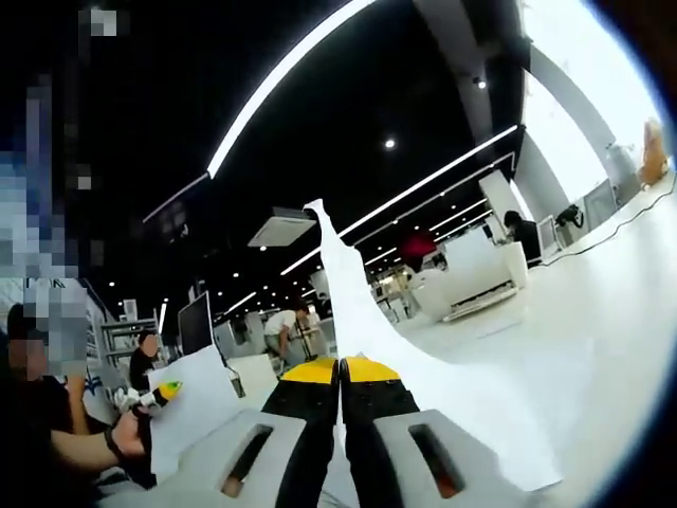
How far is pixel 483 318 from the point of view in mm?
489

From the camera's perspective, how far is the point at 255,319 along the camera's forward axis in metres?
5.02

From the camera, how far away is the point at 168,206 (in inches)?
29.46

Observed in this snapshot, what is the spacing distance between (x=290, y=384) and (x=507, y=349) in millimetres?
350

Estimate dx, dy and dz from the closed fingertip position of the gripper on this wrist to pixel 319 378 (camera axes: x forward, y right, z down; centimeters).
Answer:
(-3.9, -2.0, -0.1)

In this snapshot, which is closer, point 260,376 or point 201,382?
point 201,382

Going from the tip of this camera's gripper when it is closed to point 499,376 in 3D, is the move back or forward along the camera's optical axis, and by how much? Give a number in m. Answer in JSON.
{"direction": "forward", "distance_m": 0.074}

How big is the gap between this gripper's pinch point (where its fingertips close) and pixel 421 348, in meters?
0.46

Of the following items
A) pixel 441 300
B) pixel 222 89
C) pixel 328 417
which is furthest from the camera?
pixel 222 89

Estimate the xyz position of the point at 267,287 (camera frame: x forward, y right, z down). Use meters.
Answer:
(5.247, -1.761, 0.743)

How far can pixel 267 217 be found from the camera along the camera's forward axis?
322.5cm

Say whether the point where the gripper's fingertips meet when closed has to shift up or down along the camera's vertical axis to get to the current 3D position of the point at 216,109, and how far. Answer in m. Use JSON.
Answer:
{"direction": "up", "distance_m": 1.476}

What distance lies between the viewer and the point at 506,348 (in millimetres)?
262

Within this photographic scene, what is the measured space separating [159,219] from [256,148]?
1.87 m

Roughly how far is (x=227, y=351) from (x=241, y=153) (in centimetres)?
297.9

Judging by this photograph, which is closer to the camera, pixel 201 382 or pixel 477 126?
pixel 201 382

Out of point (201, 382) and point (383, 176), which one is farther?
point (383, 176)

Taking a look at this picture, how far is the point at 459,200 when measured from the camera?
16.935 feet

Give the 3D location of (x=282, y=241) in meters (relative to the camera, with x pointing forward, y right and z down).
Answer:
(3.949, -1.013, -0.275)

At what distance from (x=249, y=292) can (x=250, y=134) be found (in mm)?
4074

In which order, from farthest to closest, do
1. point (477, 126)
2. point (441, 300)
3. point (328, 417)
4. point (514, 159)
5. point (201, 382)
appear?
point (514, 159), point (477, 126), point (441, 300), point (201, 382), point (328, 417)

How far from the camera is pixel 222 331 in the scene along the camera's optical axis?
3347 mm

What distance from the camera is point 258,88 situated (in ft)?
4.01

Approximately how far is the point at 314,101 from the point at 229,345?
3.66m

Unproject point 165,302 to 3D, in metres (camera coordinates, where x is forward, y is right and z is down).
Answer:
(3.885, -3.954, 1.030)

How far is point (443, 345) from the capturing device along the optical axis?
450 millimetres

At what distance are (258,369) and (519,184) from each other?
21.805 feet
